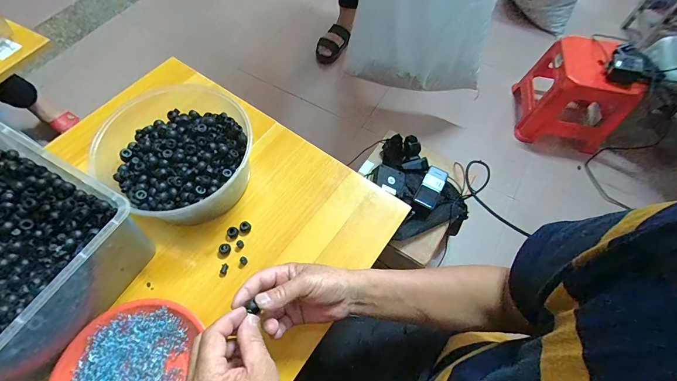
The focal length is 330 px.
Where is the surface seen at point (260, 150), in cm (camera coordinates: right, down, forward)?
(-14.0, -7.3, 59.0)

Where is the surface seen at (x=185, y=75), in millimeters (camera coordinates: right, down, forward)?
(-324, -244, 692)

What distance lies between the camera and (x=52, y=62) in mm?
1471

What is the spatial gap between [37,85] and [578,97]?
224.1 cm

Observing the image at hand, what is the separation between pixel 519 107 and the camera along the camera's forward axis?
150.9 cm

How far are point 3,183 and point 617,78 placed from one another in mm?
1591

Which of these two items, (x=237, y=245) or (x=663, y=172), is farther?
(x=663, y=172)

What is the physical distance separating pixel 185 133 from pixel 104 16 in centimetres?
153.8

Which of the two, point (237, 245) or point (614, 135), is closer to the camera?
point (237, 245)

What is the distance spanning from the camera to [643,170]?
54.46 inches

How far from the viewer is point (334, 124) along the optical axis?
4.664 feet

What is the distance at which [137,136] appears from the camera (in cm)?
53.7

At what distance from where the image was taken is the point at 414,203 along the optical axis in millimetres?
816

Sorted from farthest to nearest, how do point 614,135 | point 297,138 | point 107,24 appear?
1. point 107,24
2. point 614,135
3. point 297,138

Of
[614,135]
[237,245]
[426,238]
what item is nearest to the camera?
[237,245]

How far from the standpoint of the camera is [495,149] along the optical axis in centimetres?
134.1

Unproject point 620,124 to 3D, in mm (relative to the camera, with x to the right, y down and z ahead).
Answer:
(1086, -254, 1255)

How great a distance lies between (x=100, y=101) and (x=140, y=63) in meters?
0.28

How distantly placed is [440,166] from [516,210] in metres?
0.56

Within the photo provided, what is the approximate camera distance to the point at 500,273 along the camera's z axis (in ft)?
1.43

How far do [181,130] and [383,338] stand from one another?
0.48m

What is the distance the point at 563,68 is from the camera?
127.9 cm
